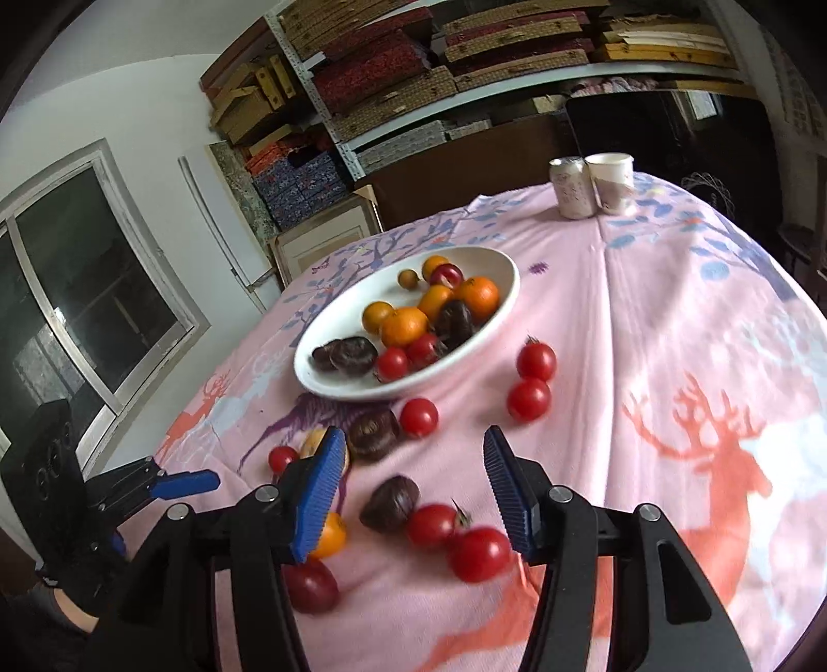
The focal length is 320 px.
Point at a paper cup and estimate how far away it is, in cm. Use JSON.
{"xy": [610, 169], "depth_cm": 32.3}
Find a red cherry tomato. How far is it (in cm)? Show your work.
Location: (530, 397)
Edge pixels: (529, 378), (529, 421)
Size in pixels = 421 - 378 = 43 px
Real size ~ 2.8 cm
Distance = focal length * real size / size in pixels = 320 * 2.8 / 43 = 20.8 cm
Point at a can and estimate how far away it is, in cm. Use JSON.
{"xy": [569, 173], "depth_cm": 36.6}
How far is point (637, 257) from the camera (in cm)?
27.4
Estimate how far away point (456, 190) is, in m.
1.152
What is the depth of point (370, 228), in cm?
130.3
